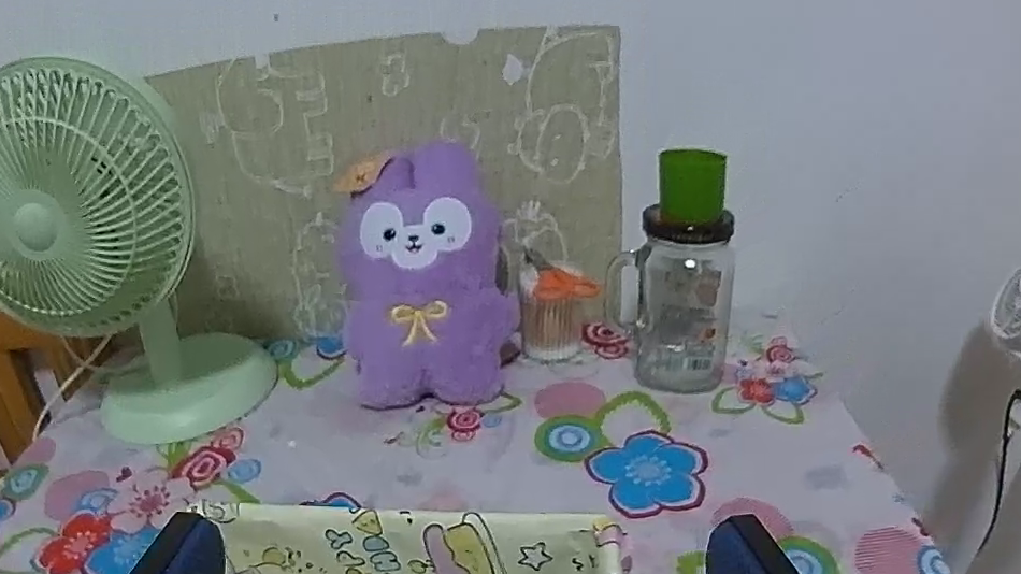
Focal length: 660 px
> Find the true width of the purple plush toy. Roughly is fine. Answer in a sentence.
It measures about 0.12m.
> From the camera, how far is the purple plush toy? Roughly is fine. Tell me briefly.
Roughly 0.50m from the viewpoint.
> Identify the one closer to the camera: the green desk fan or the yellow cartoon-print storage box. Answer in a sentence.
The closer one is the yellow cartoon-print storage box.
